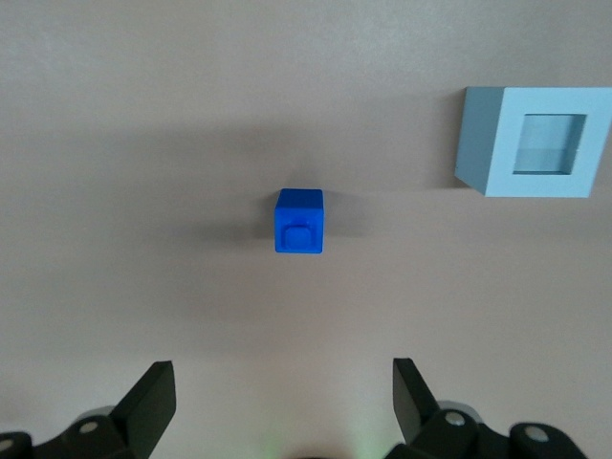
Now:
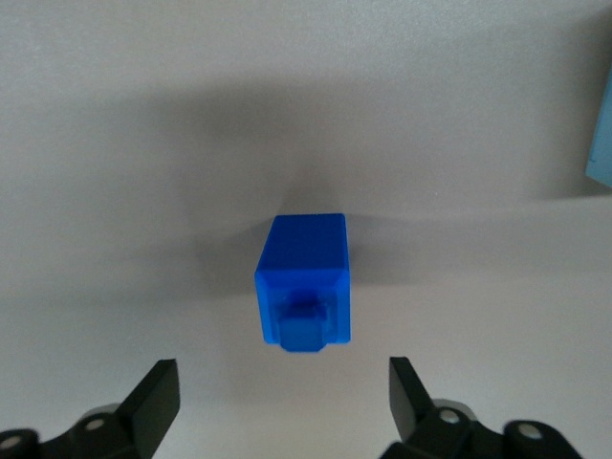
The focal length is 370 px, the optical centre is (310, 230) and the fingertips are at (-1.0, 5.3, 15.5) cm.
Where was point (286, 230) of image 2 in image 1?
[289, 193]
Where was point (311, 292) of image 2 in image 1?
[304, 219]
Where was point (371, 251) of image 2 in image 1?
[336, 213]
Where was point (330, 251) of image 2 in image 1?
[314, 201]
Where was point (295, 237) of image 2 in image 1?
[295, 195]
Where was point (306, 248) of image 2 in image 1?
[301, 201]
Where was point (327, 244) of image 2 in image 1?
[312, 200]
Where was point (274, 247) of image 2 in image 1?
[284, 199]
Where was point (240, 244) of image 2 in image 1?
[259, 207]
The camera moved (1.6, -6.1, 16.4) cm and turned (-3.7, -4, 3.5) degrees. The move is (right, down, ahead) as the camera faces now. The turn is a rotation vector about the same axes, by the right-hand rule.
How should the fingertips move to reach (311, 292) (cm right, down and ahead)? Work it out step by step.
In image 1: (304, 219)
Lens distortion: small
Corrected for the turn = (304, 219) rotated by (3.7, 4, -3.5) degrees = (328, 195)
Shift in y = 195 - 292 = -97 px
Pixels from centre = 195 - 230 = -35 px
Depth = (focal length · move down - pixels from centre · move ahead) / shift = (370 · (-6.1) - (-35) · 16.4) / (-97) = (-2257 - (-574)) / (-97) = -1683 / (-97) = 17.4 cm
Right of the camera = (x - centre x) · depth / focal length = (311 - 310) · 17.4 / 370 = 0.0 cm
Down from the camera = (y - centre y) · depth / focal length = (292 - 230) · 17.4 / 370 = 2.9 cm
From the fingertips = (right, down, depth) - fingertips = (0.0, 2.9, 17.4) - (-1.0, 5.3, 15.5) = (1.0, -2.4, 1.9) cm
If I closed now, would that point be between the fingertips? no
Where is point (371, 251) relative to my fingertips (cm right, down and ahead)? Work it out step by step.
In image 1: (336, 213)
Lens distortion: small
Corrected for the turn = (336, 213) rotated by (3.7, 4, -3.5) degrees = (360, 186)
Shift in y = 186 - 251 = -65 px
Pixels from centre = 186 - 230 = -44 px
Depth = (focal length · move down - pixels from centre · move ahead) / shift = (370 · (-6.1) - (-44) · 16.4) / (-65) = (-2257 - (-721.6)) / (-65) = -1535.4 / (-65) = 23.6 cm
Right of the camera = (x - centre x) · depth / focal length = (371 - 310) · 23.6 / 370 = 3.9 cm
Down from the camera = (y - centre y) · depth / focal length = (251 - 230) · 23.6 / 370 = 1.3 cm
From the fingertips = (right, down, depth) - fingertips = (3.9, 1.3, 23.6) - (-1.0, 5.3, 15.5) = (4.9, -4.0, 8.1) cm
If I closed now, would that point be between the fingertips? no
